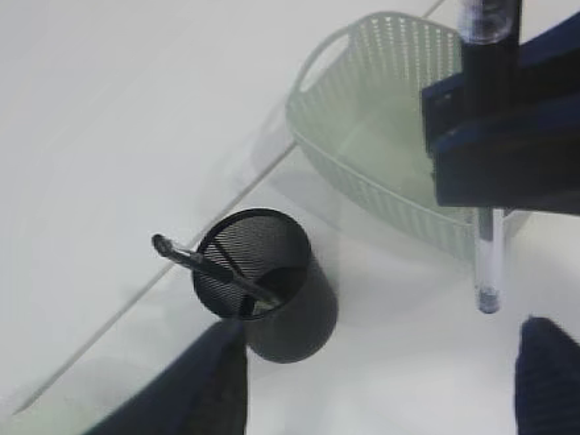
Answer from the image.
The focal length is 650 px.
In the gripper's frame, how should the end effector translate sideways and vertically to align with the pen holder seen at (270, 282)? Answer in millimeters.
left by 86 millimetres, then down by 184 millimetres
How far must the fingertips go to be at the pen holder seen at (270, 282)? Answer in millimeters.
419 millimetres
